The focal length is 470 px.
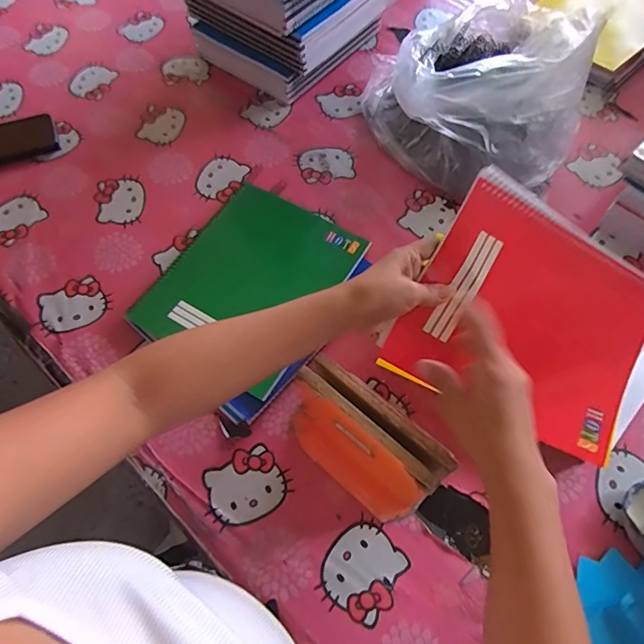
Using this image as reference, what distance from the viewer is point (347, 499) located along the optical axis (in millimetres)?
490

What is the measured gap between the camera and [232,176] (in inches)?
27.40

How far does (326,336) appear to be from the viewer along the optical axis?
431 mm

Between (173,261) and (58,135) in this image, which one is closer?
(173,261)

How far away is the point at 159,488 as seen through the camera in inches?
19.52

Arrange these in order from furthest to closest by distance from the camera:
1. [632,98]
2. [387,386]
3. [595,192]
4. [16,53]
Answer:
[16,53]
[632,98]
[595,192]
[387,386]

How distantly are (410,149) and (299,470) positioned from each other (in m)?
0.47

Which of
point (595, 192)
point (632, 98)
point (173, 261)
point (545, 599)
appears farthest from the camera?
point (632, 98)

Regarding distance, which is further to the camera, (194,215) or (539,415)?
(194,215)

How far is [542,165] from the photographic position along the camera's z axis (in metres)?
0.64

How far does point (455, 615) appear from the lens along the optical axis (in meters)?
0.44

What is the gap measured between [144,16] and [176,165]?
1.230ft

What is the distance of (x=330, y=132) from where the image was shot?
73.6 cm

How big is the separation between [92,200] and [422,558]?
0.62 m

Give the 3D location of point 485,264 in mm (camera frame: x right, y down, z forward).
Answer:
(157, -55, 456)

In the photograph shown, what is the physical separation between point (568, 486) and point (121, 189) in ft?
2.23

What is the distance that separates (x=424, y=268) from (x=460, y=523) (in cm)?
26.0

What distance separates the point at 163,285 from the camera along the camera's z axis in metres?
0.58

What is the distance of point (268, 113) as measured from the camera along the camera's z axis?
0.75 metres

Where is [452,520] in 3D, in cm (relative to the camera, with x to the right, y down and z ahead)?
(13.2, 20.1, 48.1)

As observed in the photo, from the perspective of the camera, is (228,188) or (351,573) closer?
(351,573)

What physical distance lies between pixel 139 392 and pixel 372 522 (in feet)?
0.87

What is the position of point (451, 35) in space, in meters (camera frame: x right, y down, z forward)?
(0.187, -0.413, 0.684)
